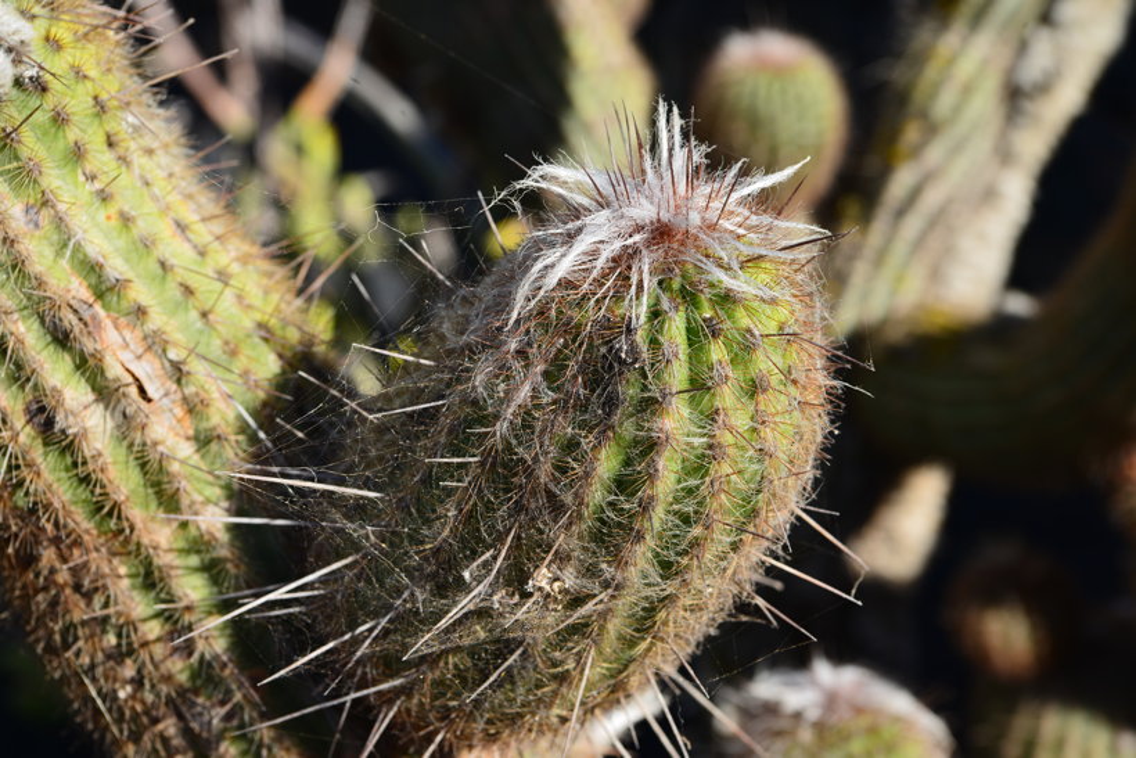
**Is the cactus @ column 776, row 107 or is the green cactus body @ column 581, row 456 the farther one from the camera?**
The cactus.

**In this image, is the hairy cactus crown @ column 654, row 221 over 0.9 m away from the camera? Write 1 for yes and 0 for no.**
0

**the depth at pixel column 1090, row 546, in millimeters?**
~1114 mm.

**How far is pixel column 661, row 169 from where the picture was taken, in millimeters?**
~406 mm.

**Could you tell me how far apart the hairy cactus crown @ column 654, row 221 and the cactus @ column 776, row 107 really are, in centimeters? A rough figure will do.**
~41 cm.

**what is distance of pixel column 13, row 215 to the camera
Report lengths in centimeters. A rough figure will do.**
~42 cm.

